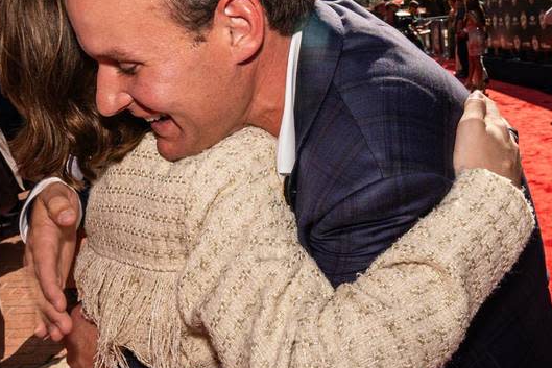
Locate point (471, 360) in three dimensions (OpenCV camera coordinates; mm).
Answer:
(293, 264, 1062)

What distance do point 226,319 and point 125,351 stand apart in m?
0.41

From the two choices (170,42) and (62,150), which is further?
(62,150)

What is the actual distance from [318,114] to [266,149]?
18 centimetres

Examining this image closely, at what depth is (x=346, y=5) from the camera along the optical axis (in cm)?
130

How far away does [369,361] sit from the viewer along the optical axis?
0.89 meters

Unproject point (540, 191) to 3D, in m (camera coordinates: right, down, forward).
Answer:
(2.87, 0.08, 7.59)

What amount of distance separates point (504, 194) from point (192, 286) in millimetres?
461

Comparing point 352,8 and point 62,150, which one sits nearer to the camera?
point 352,8

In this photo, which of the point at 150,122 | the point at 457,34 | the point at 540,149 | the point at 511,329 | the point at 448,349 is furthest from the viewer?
the point at 457,34

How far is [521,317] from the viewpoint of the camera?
112cm

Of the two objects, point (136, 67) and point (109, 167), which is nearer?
point (136, 67)

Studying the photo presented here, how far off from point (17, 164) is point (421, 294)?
1.04m

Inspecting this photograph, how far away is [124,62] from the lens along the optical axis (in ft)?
3.78

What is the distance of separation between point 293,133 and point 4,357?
369 cm

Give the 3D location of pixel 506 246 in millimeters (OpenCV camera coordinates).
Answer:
(317, 86, 965)

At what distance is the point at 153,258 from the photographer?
124 centimetres

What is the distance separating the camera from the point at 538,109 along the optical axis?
13032 mm

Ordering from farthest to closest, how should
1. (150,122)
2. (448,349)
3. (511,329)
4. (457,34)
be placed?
(457,34) > (150,122) > (511,329) > (448,349)

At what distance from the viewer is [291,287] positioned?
94cm

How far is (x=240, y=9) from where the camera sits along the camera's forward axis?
3.73 feet

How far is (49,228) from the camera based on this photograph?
4.98 ft

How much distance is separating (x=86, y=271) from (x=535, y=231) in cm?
84
